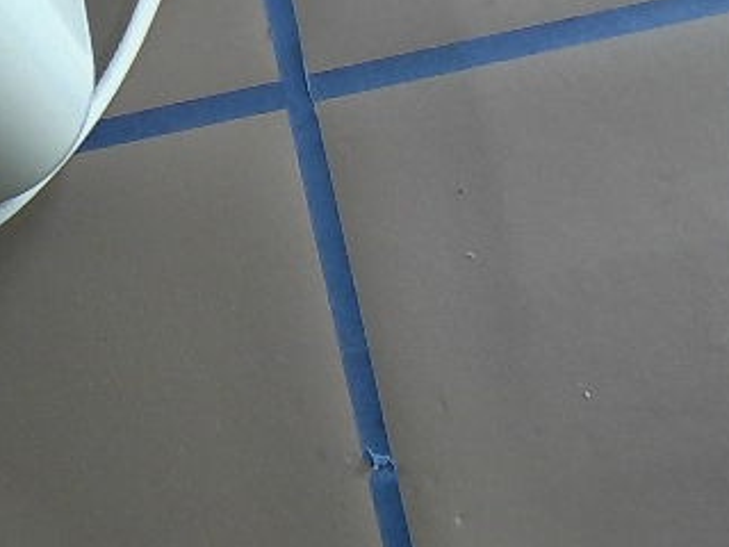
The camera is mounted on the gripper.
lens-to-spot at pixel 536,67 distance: 15.2 inches
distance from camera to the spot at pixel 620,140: 15.1 inches
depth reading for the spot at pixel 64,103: 12.8 inches
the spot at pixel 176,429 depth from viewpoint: 14.3 inches
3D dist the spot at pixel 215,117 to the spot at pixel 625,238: 5.9 inches
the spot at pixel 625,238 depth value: 15.0 inches
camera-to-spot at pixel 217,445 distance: 14.3 inches
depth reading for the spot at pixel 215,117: 14.9 inches
